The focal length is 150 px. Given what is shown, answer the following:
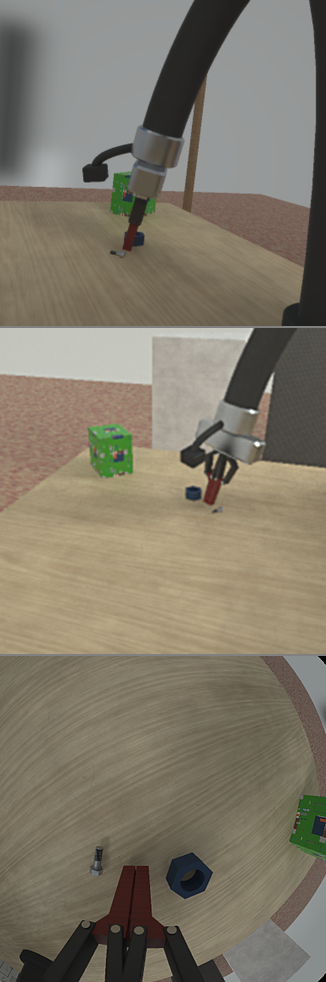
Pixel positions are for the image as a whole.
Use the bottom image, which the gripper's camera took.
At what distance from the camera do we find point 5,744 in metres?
0.065

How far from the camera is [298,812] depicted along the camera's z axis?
0.154 metres

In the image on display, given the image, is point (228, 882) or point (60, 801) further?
point (228, 882)

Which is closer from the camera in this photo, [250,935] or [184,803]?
[184,803]

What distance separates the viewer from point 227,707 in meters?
0.108

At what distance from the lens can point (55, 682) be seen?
6.7 centimetres

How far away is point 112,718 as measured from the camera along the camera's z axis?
8.9 centimetres

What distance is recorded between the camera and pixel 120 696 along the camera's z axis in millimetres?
87

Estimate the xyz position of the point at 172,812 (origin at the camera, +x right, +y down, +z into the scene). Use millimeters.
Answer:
(7, -5, 112)

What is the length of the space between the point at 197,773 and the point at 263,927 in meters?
1.201

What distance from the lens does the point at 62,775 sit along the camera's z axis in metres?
0.088

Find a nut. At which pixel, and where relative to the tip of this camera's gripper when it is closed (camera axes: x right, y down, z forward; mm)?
(194,881), offset (49, 13, 11)

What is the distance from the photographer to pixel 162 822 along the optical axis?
111 mm

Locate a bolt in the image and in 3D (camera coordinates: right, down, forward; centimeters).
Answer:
[97, 862], at (-4.8, 3.2, 9.7)

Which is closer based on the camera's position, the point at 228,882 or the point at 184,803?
the point at 184,803

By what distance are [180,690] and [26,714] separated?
14.5cm

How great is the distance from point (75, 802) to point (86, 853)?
0.133ft

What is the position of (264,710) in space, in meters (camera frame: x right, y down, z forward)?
(0.136, -0.138, 0.120)

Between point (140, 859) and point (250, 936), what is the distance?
1159 mm
